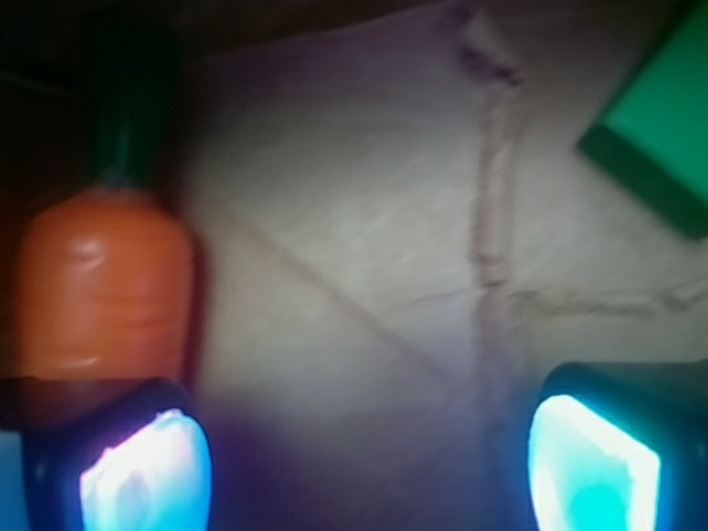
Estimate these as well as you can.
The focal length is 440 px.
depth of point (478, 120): 8.6 centimetres.
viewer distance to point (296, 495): 8.5 centimetres.
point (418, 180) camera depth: 8.6 centimetres.
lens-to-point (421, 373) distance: 8.3 centimetres.
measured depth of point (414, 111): 8.7 centimetres.
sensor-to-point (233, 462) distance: 8.7 centimetres.
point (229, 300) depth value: 8.9 centimetres.
